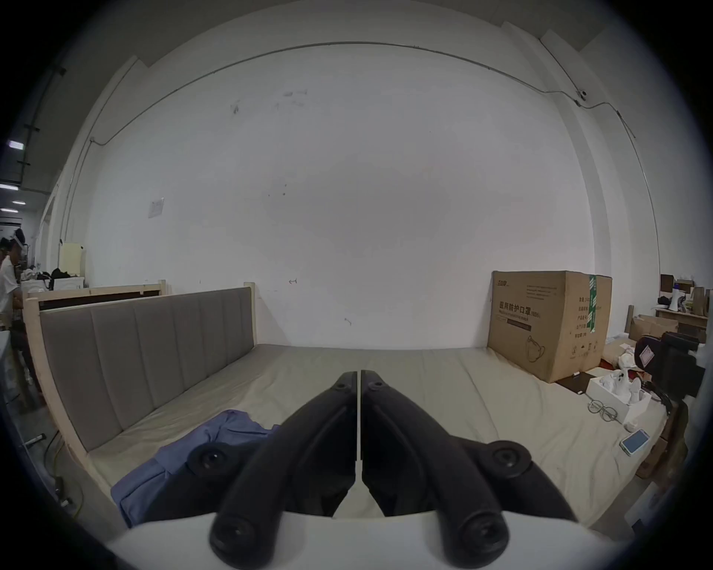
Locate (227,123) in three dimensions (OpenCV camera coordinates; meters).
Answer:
(-1.057, -1.335, 1.171)

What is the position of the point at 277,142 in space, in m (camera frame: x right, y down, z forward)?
(-0.551, -0.993, 1.176)

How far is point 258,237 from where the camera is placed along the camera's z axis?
1.21 meters

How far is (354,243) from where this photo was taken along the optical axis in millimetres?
1202

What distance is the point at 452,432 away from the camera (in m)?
0.46

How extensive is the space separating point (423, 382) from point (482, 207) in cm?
112.8

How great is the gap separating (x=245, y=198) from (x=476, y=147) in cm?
164.5

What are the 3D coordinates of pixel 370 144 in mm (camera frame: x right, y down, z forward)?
(90, -912, 1163)

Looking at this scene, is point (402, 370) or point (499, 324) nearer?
point (402, 370)

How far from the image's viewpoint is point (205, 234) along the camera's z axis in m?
1.22

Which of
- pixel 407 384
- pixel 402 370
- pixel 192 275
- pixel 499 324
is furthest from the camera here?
pixel 192 275

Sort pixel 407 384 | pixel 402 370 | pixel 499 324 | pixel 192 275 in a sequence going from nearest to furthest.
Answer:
pixel 407 384
pixel 402 370
pixel 499 324
pixel 192 275

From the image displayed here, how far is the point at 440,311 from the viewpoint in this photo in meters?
1.21

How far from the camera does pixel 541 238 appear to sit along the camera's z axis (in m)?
1.16

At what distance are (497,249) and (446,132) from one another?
88.8cm

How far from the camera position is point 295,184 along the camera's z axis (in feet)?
3.91

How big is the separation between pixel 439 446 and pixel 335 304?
118.3 centimetres

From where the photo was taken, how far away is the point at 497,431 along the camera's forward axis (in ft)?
1.38

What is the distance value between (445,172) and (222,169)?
156.4 cm

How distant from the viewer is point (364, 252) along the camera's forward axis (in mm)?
1203

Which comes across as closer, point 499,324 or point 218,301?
point 218,301

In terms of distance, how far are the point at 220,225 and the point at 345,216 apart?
2.838 ft
